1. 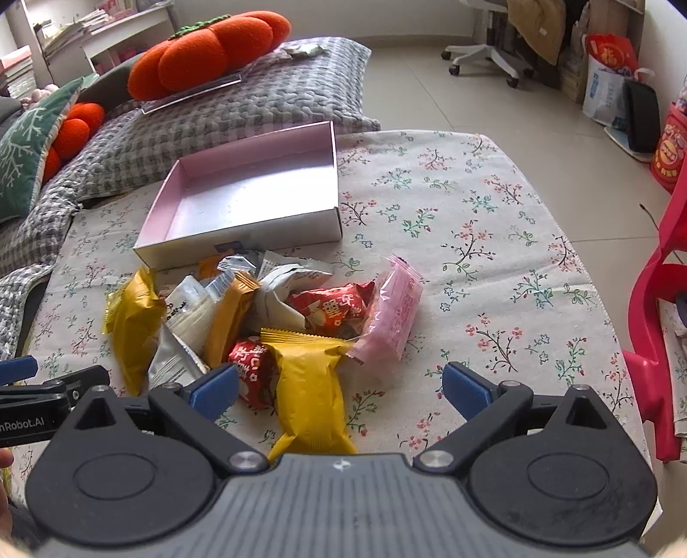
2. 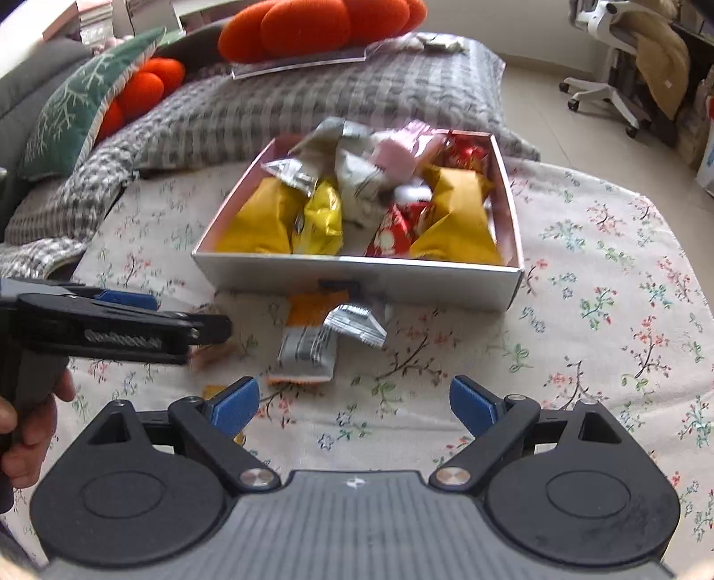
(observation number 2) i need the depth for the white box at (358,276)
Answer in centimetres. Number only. 22.7
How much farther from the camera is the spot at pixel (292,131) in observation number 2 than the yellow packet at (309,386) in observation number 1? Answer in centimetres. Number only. 16.8
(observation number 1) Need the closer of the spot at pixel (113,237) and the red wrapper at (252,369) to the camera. red wrapper at (252,369)
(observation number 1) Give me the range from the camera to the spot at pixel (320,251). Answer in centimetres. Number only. 34.1
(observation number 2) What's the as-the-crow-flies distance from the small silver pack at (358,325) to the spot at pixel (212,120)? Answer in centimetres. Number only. 39.9
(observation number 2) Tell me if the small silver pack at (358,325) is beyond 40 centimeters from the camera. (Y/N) N
